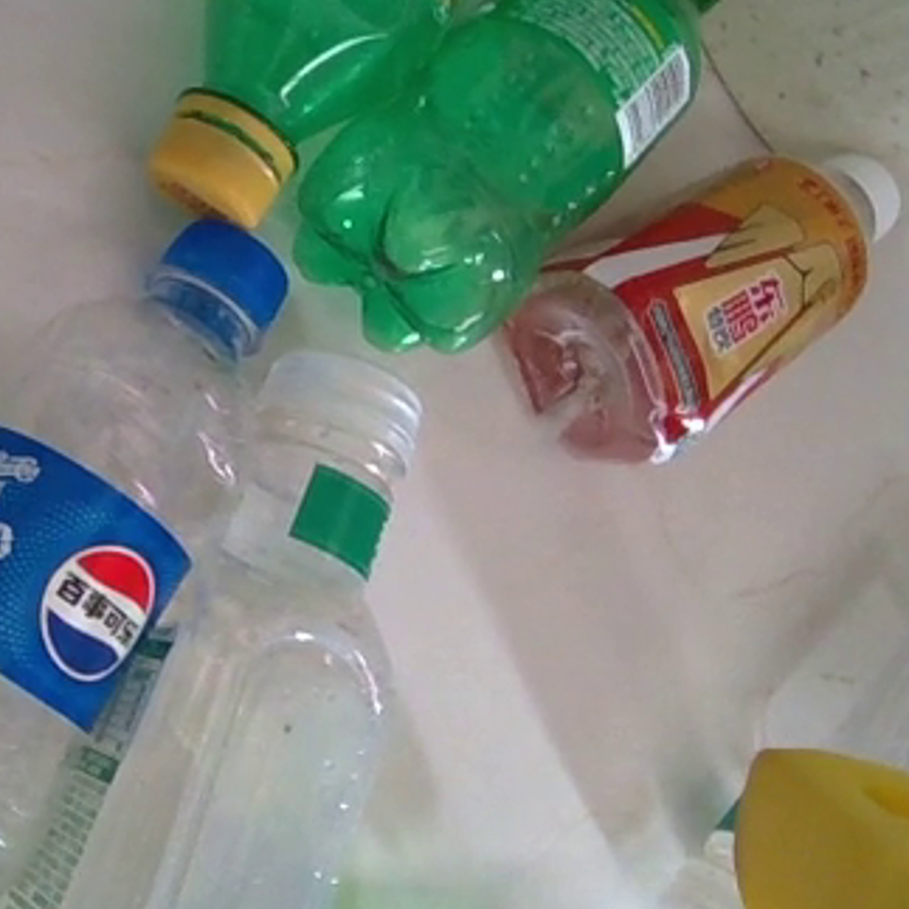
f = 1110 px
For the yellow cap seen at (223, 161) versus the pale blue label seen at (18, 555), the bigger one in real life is the pale blue label.
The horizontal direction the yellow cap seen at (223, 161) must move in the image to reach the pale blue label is left.
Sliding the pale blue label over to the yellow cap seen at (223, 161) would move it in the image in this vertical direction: up.
